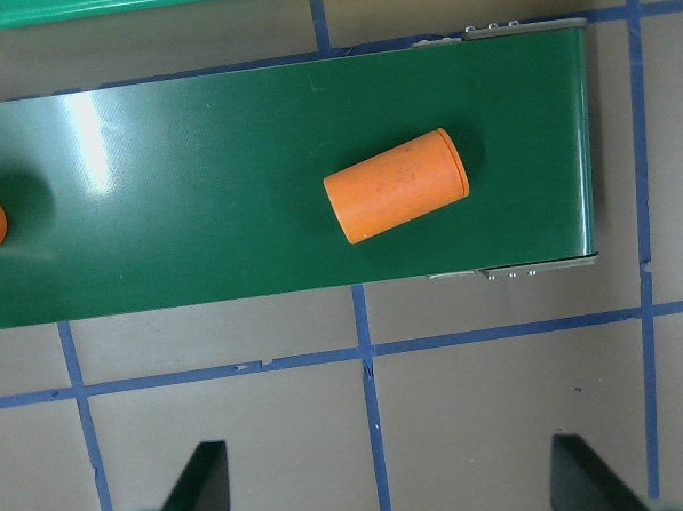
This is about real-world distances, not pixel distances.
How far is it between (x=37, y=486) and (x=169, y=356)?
174 mm

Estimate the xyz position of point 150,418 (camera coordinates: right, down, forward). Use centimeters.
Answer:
(-16.4, 14.1, 45.8)

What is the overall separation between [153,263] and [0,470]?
10.70 inches

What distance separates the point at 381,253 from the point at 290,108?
0.114 metres

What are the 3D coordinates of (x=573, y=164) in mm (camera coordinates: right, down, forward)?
(154, -61, 353)

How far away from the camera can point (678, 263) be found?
43.5 cm

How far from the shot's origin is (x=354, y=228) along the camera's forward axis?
0.333 m

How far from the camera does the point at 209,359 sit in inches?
17.66

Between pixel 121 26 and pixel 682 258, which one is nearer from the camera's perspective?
pixel 121 26

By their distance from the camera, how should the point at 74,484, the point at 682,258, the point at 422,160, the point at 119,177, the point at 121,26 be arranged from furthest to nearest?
the point at 74,484 > the point at 682,258 > the point at 121,26 > the point at 119,177 > the point at 422,160

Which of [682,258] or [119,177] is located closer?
[119,177]

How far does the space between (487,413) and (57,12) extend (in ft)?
1.495

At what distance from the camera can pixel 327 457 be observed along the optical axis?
465mm

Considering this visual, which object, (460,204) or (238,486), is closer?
(460,204)

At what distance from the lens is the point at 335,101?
34.8 centimetres

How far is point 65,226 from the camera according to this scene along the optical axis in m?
0.360

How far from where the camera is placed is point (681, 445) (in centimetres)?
46.4

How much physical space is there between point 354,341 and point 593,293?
0.203 meters

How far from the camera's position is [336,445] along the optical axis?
0.462 m

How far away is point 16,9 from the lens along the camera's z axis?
37.9 cm

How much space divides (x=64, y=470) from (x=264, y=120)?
35.7 centimetres

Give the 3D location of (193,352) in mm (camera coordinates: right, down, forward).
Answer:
(-124, 82, 447)

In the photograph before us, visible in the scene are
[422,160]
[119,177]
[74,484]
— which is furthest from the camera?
[74,484]
